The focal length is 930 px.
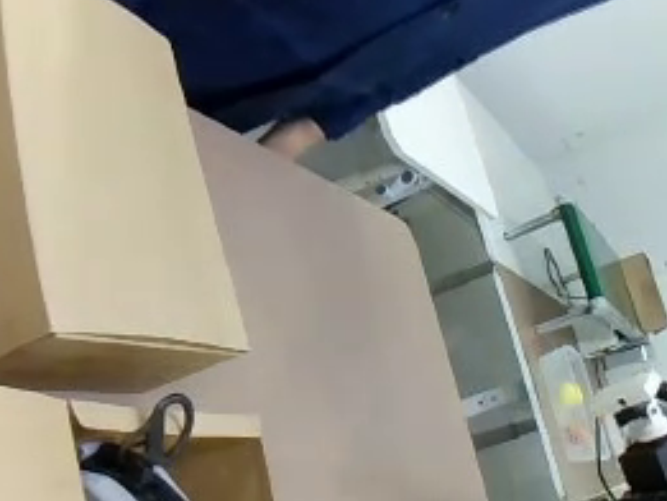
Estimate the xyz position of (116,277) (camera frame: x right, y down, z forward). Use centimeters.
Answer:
(-12.0, 1.3, 50.4)

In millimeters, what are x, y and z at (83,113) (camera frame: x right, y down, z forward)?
(-147, -83, 532)

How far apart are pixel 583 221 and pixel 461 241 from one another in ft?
1.008

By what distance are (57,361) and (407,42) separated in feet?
1.782

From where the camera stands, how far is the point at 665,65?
328.7cm

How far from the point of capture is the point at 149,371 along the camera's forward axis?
583mm

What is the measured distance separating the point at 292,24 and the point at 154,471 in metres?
0.513

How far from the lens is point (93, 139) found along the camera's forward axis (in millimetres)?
533

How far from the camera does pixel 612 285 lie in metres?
2.395

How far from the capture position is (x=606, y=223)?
3567 mm

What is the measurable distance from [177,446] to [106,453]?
1.88 inches

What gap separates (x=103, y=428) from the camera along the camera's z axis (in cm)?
45.3

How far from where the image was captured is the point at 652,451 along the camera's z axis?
2.532 feet

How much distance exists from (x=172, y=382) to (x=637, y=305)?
215.8cm

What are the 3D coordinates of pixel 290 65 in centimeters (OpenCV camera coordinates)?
(-4.4, -18.5, 91.4)

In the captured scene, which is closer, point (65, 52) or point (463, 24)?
point (65, 52)

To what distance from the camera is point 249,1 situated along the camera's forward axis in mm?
840

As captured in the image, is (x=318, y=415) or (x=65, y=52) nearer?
(x=65, y=52)

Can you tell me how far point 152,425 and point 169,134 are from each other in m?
0.215

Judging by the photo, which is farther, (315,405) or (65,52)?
(315,405)

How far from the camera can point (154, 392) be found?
0.652 metres
